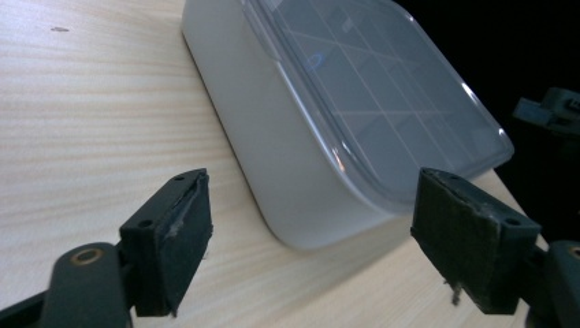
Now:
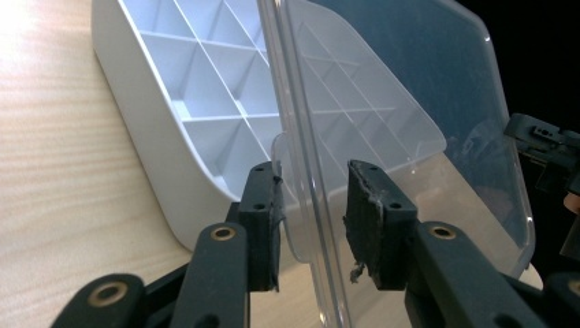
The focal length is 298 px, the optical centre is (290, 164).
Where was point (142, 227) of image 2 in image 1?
[241, 217]
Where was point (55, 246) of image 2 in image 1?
hidden
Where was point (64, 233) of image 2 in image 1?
hidden
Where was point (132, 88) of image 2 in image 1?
[236, 79]
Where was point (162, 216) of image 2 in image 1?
[256, 207]
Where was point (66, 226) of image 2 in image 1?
hidden
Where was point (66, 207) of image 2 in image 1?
hidden
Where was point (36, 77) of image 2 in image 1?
[137, 62]
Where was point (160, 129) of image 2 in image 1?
[275, 123]
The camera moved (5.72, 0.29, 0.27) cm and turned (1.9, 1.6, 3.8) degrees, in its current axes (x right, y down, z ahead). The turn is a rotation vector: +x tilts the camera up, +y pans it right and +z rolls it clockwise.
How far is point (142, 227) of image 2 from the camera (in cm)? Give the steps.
In image 1: (241, 217)
Lens distortion: small
With the camera's turn undone = (241, 217) rotated by (-1.9, -1.6, -3.8) degrees = (236, 231)
Disparity in x = 236 - 142 = 94 px
Pixels from centre = 236 - 290 = -54 px
Depth = (focal length × move right - pixels from centre × move ahead) / disparity = (298 × 5.72 - (-54) × 0.27) / 94 = (1704.56 - (-14.58)) / 94 = 1719.14 / 94 = 18.3 cm
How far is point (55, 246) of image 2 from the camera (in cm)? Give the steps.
In image 1: hidden, so can't triangulate
Depth ≈ 15.3 cm
